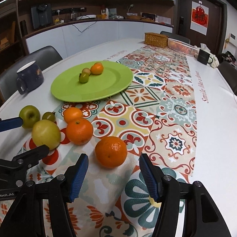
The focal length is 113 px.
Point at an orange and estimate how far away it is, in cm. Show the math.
Pixel: (111, 151)
Opposite edges: (108, 136), (114, 167)
Apparent span = sqrt((114 - 108)^2 + (167 - 136)^2) = 32 px
Real span: about 3.9 cm
Distance = focal length * real span / apparent span = 113 * 3.9 / 32 = 13.8 cm
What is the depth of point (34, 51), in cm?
61.0
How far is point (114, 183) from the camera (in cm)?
13.3
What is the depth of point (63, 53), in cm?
88.7
